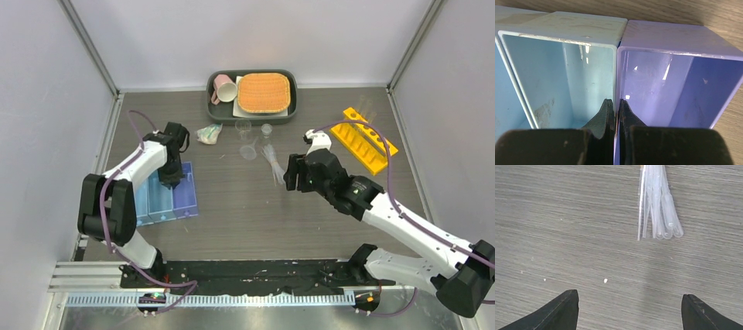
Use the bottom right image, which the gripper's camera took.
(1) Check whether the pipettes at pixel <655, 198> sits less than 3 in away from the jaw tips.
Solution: No
